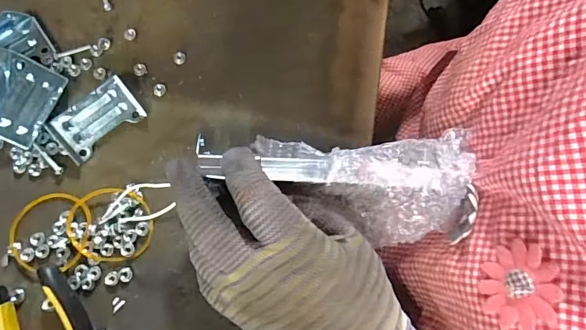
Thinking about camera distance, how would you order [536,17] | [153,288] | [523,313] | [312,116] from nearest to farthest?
[523,313] < [536,17] < [153,288] < [312,116]

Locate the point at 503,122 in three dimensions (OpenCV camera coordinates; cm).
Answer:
(11.3, -2.3, 24.2)

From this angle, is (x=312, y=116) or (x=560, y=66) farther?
(x=312, y=116)

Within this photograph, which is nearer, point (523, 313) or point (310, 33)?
point (523, 313)

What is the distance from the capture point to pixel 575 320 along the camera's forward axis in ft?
0.603

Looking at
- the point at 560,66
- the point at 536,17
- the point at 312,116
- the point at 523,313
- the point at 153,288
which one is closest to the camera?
the point at 523,313

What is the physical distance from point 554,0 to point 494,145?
0.272ft

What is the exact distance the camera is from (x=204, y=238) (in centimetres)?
21.7

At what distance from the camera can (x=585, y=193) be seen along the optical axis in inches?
7.14

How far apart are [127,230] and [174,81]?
113 mm

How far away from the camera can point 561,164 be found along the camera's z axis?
7.43 inches

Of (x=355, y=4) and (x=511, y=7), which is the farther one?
(x=355, y=4)

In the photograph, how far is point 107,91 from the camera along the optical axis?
294mm

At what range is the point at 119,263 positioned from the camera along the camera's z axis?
11.17 inches

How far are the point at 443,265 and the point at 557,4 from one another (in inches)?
6.05

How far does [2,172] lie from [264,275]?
0.690 ft

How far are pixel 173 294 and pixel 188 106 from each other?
13.0cm

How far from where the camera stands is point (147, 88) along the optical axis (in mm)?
310

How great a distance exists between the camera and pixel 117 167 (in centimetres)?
29.7

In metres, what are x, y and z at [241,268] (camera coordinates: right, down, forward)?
(-0.026, 0.051, 0.215)

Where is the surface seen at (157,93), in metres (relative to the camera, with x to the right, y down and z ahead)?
(-0.100, -0.052, 0.309)

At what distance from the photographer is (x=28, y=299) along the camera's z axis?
0.897 feet

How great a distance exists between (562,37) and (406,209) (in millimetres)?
114
